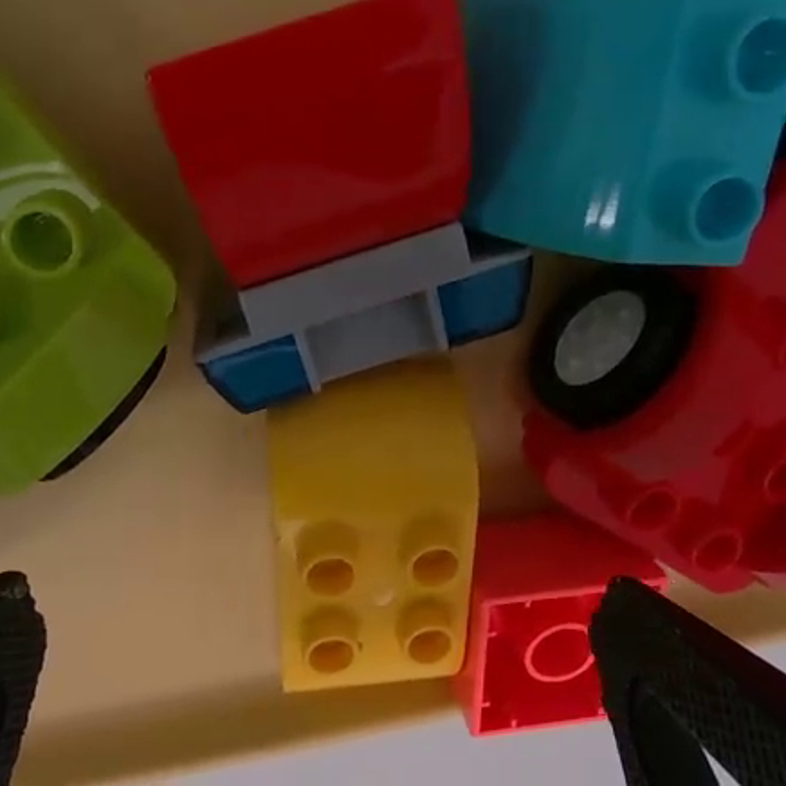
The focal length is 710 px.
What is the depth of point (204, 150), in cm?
7.7
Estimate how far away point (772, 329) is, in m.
0.096
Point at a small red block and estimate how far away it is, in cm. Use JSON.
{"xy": [539, 633], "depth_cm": 11.9}
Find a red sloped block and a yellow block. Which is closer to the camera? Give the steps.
Red sloped block: at (321, 128), depth ≈ 7.8 cm
Yellow block: at (374, 523), depth ≈ 10.8 cm
Depths: 7.8 < 10.8
Closer: red sloped block
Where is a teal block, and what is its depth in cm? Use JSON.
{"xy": [637, 110], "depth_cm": 7.9}
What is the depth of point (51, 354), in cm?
8.8
